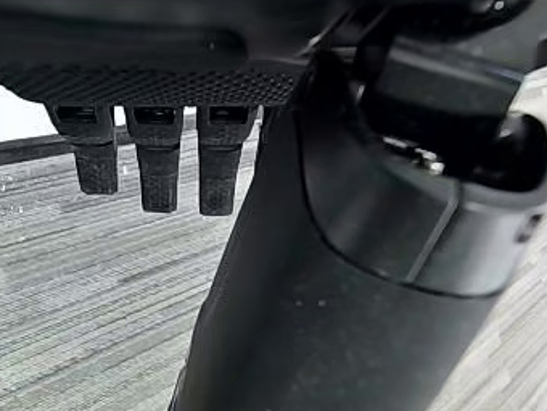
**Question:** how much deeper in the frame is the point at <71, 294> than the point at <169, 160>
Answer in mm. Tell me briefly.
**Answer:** Something like 448 mm.

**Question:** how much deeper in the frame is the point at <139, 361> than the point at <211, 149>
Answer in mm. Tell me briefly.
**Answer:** Something like 508 mm.

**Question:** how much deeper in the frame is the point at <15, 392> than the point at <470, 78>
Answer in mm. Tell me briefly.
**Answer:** Something like 477 mm.

